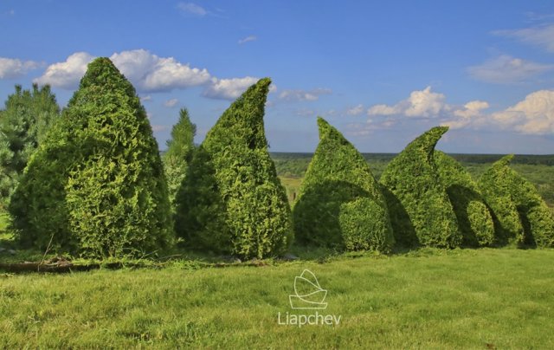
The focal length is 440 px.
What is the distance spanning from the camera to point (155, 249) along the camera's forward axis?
7562 mm

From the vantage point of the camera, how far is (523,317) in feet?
20.1

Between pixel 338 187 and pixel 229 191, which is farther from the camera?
pixel 338 187

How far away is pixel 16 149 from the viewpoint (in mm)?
16234

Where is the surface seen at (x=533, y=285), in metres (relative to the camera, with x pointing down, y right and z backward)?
(2.11, 4.91, -8.40)

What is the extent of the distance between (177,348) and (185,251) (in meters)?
4.80

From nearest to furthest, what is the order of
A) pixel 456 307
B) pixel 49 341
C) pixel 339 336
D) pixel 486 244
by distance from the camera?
pixel 49 341 → pixel 339 336 → pixel 456 307 → pixel 486 244

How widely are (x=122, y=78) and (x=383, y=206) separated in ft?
23.1

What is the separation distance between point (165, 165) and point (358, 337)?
1097 centimetres

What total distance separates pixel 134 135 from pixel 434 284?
19.1 ft

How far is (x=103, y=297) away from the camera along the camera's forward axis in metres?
5.06

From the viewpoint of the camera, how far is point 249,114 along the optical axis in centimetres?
922

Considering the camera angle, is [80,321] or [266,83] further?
[266,83]

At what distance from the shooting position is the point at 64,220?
23.3ft

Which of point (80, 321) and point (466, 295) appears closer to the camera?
point (80, 321)

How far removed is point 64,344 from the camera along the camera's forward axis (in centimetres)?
395

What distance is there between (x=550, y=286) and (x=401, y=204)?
16.5ft

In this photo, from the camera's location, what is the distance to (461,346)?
15.7 feet

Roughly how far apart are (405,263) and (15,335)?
799 centimetres

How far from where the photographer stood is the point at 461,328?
5391mm

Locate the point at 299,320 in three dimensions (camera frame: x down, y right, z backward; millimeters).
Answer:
(1738, 273, -5230)

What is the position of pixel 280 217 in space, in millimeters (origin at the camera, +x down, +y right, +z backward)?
(867, 63, -9062)

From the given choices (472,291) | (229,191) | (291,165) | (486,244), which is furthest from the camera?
(291,165)
